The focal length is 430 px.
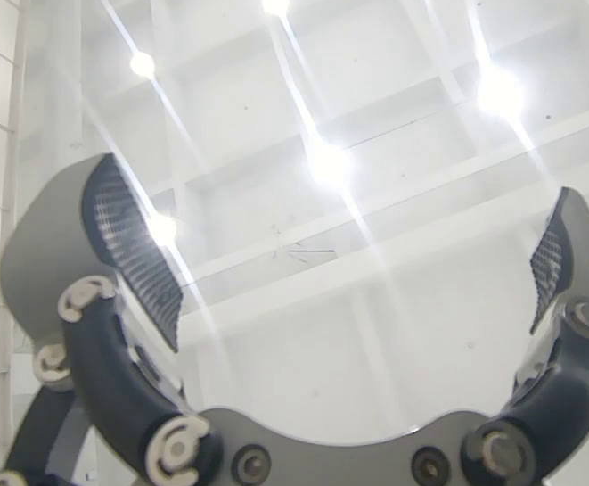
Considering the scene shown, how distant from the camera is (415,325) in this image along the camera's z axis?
230.93 inches

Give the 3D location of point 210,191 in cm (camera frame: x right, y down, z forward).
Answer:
(-136.4, -85.0, 710.3)

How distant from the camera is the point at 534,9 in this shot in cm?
567.0

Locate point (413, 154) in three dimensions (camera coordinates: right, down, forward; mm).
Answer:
(1805, -1313, 6202)

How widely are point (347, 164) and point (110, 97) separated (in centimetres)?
453.9

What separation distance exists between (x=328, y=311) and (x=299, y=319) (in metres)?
0.437

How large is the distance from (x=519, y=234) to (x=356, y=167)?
2.506 metres

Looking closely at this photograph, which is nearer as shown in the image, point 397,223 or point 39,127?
point 397,223

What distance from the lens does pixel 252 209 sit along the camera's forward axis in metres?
6.872

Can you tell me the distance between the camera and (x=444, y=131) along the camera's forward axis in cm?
609.0

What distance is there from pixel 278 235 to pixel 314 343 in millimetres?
1659

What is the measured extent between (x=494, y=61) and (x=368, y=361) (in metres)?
4.776

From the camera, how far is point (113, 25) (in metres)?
7.873

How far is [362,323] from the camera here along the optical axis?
610.5cm

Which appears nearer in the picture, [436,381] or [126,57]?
[436,381]

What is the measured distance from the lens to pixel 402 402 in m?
5.871

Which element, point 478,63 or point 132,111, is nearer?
point 478,63

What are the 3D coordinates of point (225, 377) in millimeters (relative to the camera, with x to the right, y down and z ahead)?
(-969, 1913, 6621)

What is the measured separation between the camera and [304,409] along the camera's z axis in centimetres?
624.2

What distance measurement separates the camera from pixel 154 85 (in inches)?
294.66

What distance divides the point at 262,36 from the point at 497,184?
15.042ft
